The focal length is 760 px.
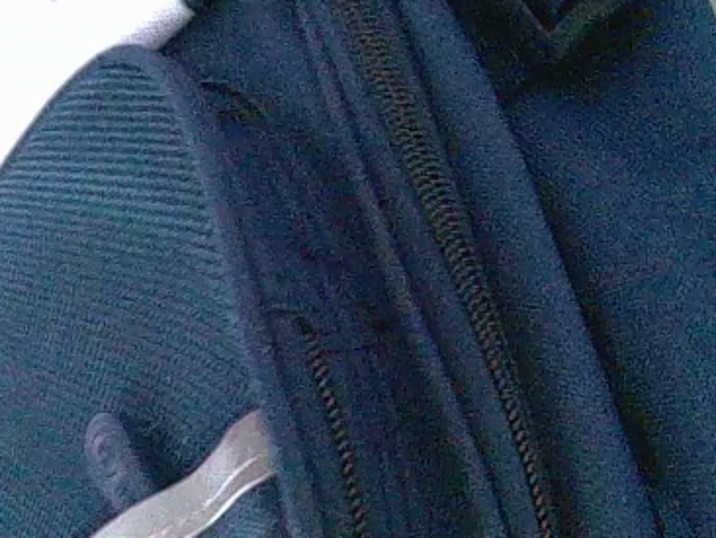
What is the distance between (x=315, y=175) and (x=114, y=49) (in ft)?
0.16

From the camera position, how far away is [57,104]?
6.29 inches

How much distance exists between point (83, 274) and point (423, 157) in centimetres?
7.3

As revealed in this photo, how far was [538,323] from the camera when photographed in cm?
12.3

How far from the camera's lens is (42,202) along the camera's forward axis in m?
0.16

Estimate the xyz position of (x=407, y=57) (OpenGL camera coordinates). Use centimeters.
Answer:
(0.8, 3.6, -13.3)

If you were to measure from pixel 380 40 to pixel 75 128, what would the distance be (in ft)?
0.21

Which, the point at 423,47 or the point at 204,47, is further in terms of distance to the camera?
the point at 204,47

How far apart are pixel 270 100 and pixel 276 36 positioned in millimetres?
13

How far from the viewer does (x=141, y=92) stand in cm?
14.0

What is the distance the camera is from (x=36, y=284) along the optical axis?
16.1 cm

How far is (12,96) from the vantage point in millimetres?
190

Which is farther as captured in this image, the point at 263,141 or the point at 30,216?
the point at 30,216

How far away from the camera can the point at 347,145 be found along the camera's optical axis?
12.9 cm

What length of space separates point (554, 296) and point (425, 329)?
22 millimetres

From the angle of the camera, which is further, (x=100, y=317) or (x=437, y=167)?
(x=100, y=317)

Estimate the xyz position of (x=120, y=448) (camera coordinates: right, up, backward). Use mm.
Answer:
(-44, -34, -139)

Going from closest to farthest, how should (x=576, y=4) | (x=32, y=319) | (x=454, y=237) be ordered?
(x=454, y=237) → (x=576, y=4) → (x=32, y=319)

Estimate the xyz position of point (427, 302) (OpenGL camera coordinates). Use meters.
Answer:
(0.011, -0.005, -0.120)

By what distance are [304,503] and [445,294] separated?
0.04 meters

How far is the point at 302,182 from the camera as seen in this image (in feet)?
0.43

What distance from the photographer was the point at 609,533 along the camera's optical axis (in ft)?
0.38

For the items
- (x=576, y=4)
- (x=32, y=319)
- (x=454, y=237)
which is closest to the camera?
(x=454, y=237)
